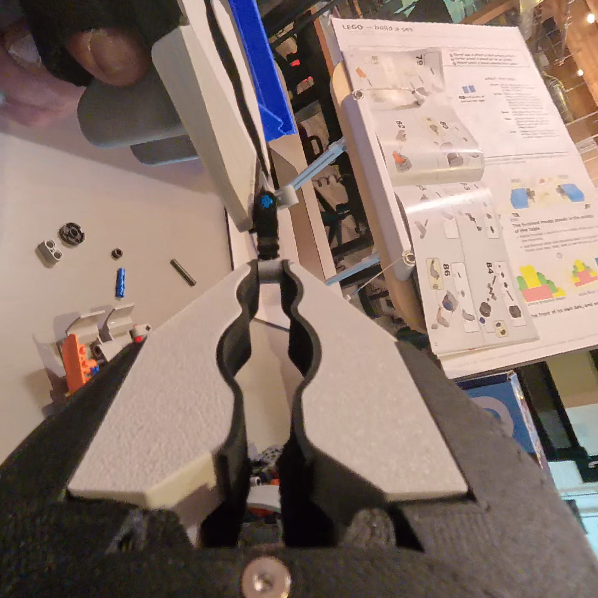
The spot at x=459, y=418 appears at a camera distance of 3 inches.
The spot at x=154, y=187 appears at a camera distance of 15 inches.
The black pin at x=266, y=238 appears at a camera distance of 6 inches.
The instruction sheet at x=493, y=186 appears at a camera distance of 19 inches.
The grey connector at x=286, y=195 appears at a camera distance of 6 inches.
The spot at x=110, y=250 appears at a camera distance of 12 inches.
